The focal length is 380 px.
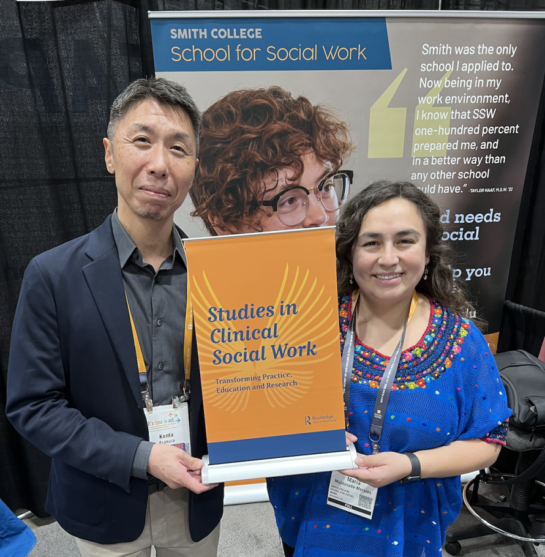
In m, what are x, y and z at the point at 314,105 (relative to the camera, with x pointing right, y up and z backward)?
(0.23, 0.95, -2.08)

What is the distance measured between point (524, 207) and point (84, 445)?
2.93m

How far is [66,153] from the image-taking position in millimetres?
2133

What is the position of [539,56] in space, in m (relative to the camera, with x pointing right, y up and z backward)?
(1.56, 1.30, -2.22)

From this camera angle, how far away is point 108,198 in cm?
222

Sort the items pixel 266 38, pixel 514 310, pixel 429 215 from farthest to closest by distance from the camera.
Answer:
pixel 514 310 > pixel 266 38 > pixel 429 215

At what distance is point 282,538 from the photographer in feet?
4.15

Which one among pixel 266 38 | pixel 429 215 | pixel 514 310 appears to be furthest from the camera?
pixel 514 310

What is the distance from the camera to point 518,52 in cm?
219

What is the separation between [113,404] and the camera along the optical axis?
3.35 ft

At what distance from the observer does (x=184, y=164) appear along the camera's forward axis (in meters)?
1.04

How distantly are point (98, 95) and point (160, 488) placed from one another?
198cm

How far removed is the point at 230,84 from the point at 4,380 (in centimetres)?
217

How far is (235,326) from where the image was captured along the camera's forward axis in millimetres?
935

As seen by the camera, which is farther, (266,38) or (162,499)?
(266,38)

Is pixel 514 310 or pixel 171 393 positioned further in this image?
pixel 514 310

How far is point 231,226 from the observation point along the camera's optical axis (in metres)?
2.17

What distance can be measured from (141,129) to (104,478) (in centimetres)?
93

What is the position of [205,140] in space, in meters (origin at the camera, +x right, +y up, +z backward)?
(-0.36, 0.75, -2.06)

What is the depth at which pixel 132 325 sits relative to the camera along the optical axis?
3.33ft

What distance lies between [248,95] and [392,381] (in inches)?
65.4

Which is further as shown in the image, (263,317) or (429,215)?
(429,215)

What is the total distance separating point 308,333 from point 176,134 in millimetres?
639
